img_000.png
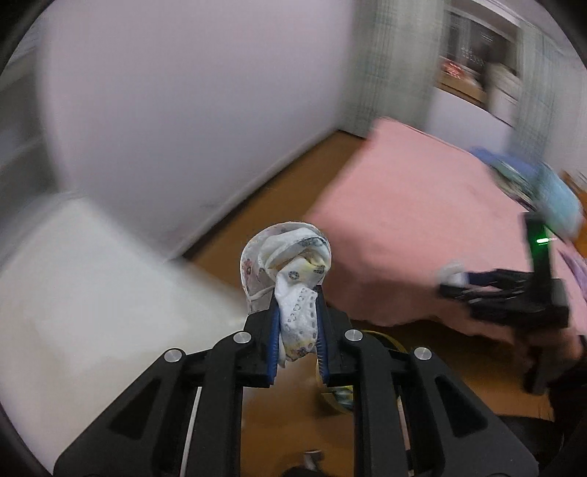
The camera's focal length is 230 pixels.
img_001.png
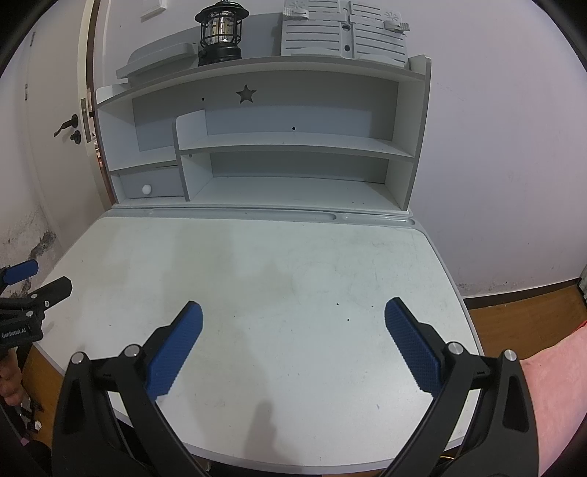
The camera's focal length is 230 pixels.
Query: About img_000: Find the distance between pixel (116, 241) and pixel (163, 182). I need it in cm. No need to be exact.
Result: 62 cm
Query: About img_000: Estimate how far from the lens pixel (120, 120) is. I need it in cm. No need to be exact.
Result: 41 cm
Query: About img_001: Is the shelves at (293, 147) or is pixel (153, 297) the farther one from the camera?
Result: The shelves at (293, 147)
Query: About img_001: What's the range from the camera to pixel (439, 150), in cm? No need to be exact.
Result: 50 cm
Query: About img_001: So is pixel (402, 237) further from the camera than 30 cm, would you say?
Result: Yes
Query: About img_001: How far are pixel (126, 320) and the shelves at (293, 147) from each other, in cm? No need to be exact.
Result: 39 cm
